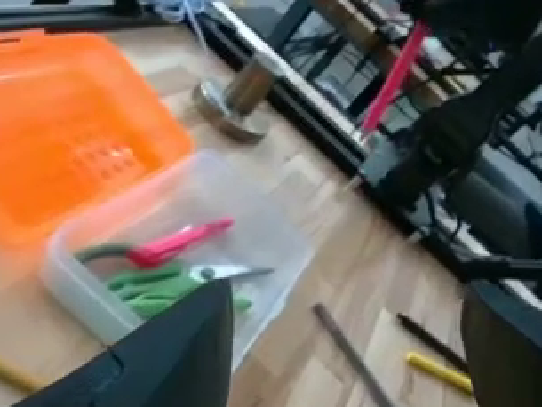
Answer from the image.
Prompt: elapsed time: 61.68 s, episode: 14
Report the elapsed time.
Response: 61.68 s

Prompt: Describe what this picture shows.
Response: A gripper's dark fingers are over a wooden tabletop with a clear container of scissors, an orange plastic lid or tray, a metal object and some pen-like sticks, with black equipment and cables behind.

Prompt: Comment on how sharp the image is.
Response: The image is rather blurry and soft, with little fine detail.

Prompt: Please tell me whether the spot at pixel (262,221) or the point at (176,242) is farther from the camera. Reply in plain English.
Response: As for the spot at pixel (262,221) and the point at (176,242), the farther away is the spot at pixel (262,221).

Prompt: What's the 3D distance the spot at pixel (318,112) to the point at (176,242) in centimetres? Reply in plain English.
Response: The distance from the spot at pixel (318,112) to the point at (176,242) is 44.0 cm.

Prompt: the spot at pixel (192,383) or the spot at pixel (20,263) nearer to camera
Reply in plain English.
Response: In this photo, of the spot at pixel (192,383) and the spot at pixel (20,263), the one closer to the camera is the spot at pixel (192,383).

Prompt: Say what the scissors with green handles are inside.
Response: The green-handled scissors are in a clear plastic container.

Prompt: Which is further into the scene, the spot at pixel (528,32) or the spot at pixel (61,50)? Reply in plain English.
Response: Of the pair the spot at pixel (528,32) and the spot at pixel (61,50), the one farther out is the spot at pixel (61,50).

